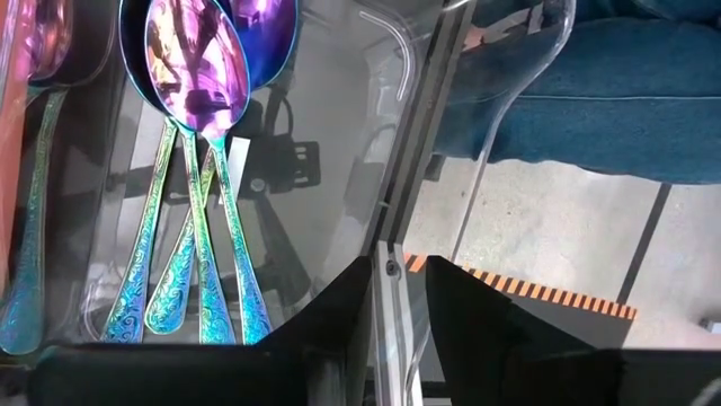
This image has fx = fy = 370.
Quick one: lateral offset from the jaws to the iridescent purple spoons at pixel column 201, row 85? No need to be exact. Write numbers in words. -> Left: nine centimetres.
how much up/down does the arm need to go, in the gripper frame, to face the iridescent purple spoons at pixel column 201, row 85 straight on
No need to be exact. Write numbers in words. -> Up: five centimetres.
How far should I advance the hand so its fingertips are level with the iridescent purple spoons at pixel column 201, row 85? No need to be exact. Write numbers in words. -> Nine centimetres.
